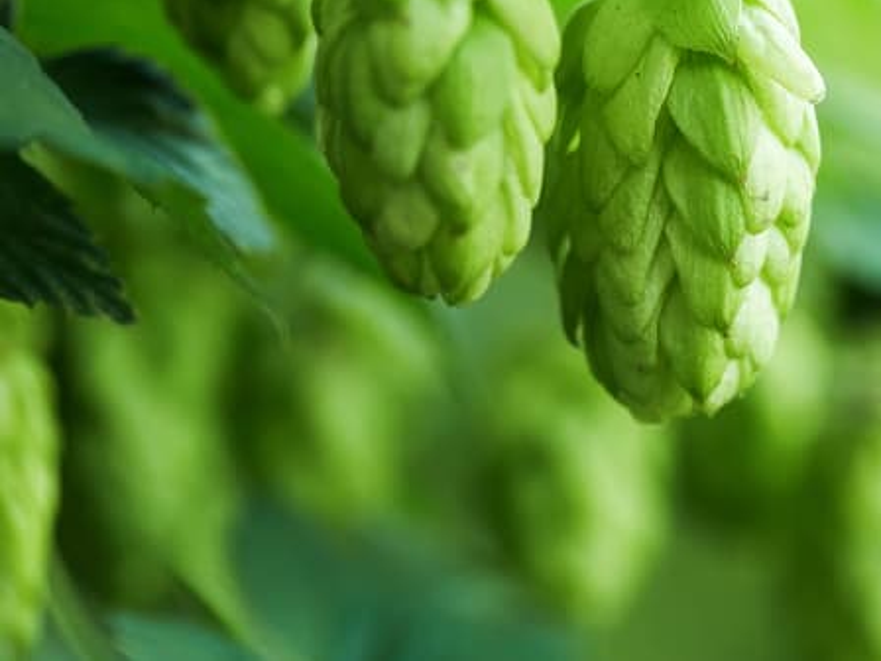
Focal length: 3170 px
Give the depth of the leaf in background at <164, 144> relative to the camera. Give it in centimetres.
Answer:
Roughly 32.0 cm.
